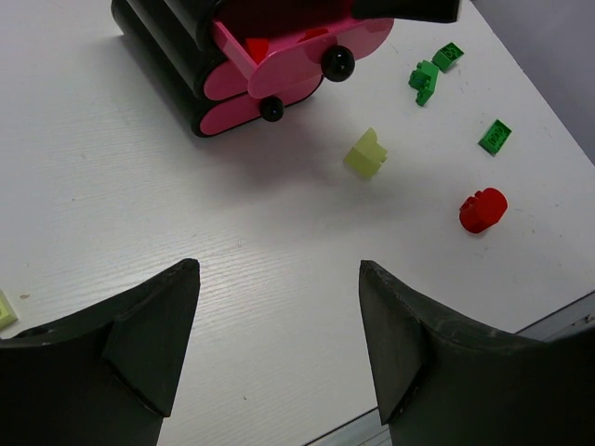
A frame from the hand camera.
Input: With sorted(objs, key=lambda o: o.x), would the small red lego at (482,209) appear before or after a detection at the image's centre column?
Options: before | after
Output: after
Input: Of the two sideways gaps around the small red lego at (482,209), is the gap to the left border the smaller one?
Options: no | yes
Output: no
